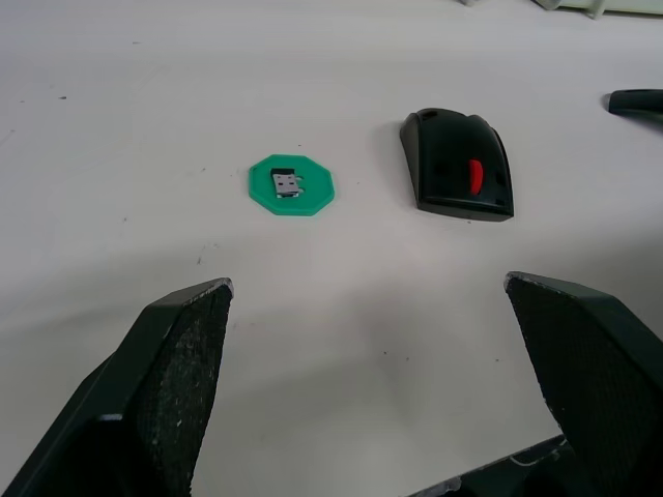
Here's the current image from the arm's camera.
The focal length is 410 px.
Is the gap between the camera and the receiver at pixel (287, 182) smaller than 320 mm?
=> yes
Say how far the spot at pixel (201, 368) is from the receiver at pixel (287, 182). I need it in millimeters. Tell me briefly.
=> Straight line: 163 mm.
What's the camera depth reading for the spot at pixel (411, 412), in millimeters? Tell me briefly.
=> Its depth is about 164 mm.
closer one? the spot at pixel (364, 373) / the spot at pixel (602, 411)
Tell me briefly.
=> The spot at pixel (602, 411) is closer.
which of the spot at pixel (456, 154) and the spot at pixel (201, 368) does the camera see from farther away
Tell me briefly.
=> It's the spot at pixel (456, 154).
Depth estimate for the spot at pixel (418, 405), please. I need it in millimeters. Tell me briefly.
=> It's roughly 166 mm from the lens.
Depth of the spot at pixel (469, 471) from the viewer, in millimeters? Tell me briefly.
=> The spot at pixel (469, 471) sits about 157 mm away.
